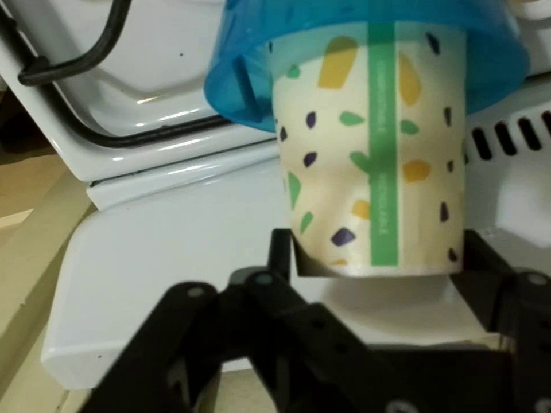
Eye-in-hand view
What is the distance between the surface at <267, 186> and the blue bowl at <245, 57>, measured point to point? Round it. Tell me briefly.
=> Roughly 9 centimetres.
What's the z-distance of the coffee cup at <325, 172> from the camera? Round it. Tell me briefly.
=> It's 14 centimetres away.
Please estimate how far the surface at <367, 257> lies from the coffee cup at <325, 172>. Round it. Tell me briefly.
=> I get 3 centimetres.
